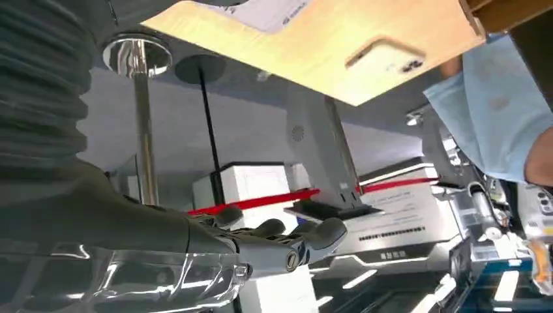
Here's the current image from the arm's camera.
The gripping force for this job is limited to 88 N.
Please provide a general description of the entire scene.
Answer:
The photo shows a cluttered indoor space seen at an unusual angle, with a dark robotic hand or gripper at the left and lower part of the view. A light wooden object with a cut-out slot appears at the top, and part of a person in light blue clothing is visible at the right. White box-like objects, a red strip and a grey floor are visible in the background.
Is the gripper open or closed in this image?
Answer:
The gripper's state cannot be determined with certainty, as its dark fingers are only partly distinguishable in the view.
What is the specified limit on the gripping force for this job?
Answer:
88 N
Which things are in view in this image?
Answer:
In view are a dark robotic hand or gripper, a light wooden object with a slot, a metal pole with a round base, a red strip, white box-like objects and part of a person in light blue clothing.
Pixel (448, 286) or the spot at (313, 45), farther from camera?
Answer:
Pixel (448, 286).
